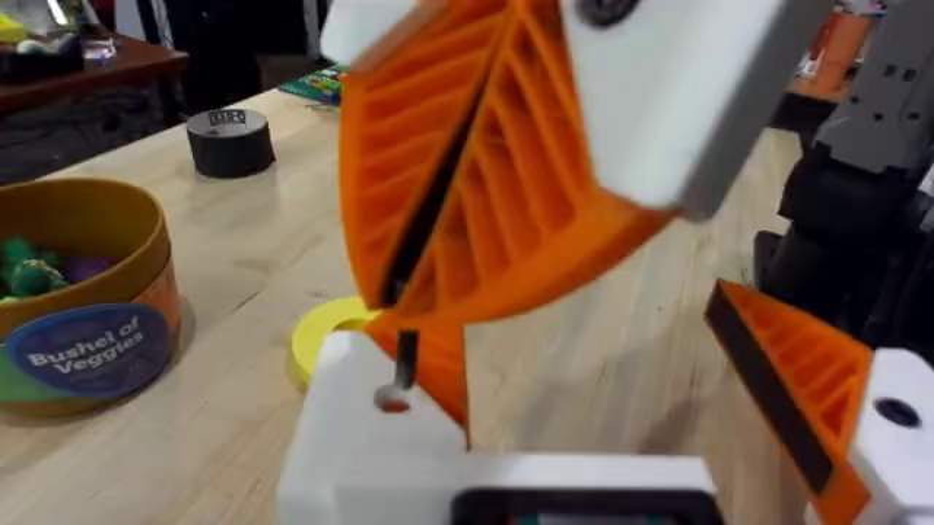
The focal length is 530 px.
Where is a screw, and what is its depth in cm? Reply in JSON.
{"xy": [893, 409], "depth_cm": 14.1}
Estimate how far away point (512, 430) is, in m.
0.340
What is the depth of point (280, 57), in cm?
216.4
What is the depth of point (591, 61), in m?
0.097
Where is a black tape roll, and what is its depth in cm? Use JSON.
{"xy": [228, 131], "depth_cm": 57.5}
